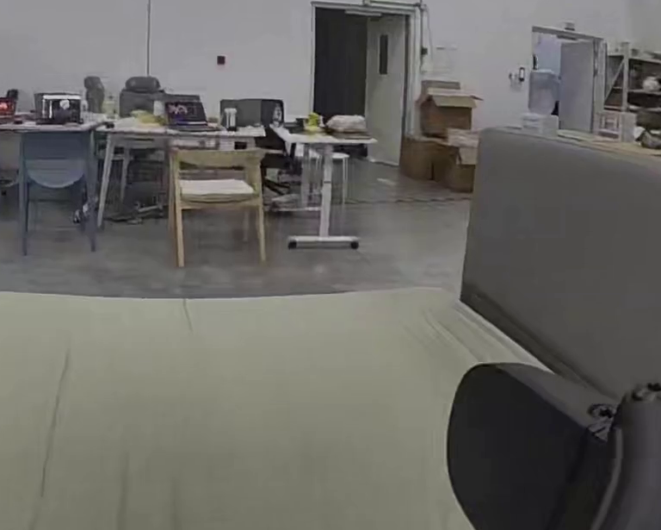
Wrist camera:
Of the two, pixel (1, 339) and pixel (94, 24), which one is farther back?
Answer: pixel (94, 24)
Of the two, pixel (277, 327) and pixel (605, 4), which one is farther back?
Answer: pixel (605, 4)
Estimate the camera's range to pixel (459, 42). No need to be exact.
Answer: ~6.5 m
